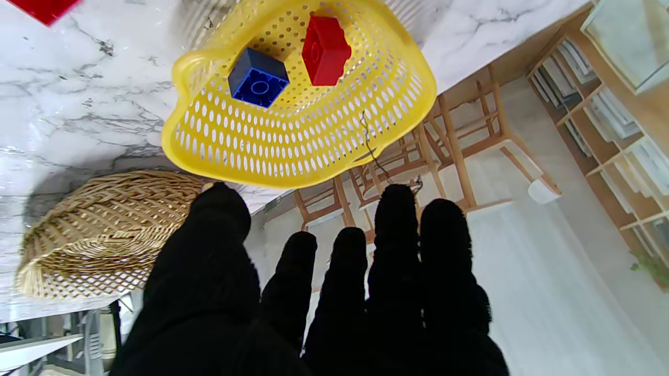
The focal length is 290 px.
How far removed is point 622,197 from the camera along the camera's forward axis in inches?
20.08

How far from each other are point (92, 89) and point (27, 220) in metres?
0.24

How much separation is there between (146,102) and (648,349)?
746mm

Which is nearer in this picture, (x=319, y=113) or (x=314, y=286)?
(x=319, y=113)

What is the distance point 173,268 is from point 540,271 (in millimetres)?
639

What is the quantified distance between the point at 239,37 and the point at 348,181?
0.61 metres

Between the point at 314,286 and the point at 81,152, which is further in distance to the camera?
the point at 314,286

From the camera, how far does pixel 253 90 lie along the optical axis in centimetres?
20.7

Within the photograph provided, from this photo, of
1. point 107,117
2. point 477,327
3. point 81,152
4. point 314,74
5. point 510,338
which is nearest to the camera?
point 477,327

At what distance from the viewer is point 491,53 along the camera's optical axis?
290 mm

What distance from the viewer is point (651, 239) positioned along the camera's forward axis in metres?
0.48

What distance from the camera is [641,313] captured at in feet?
1.49

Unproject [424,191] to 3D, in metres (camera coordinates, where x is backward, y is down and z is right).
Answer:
(-0.649, -0.018, 0.218)

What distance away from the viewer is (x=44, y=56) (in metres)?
0.17

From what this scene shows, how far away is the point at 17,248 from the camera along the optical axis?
0.38m

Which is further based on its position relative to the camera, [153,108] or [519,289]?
[519,289]

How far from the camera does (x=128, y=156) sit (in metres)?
0.28

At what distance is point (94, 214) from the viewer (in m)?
0.26

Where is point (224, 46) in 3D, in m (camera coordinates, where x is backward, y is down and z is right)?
(-0.126, -0.068, -0.046)

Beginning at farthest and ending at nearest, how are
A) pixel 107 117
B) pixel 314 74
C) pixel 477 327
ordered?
pixel 107 117 > pixel 314 74 > pixel 477 327

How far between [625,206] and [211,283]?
2.341 ft

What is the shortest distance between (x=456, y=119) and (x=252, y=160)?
55.9cm

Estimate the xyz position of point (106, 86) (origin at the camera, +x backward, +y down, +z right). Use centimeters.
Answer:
(-20.0, -8.0, -15.8)
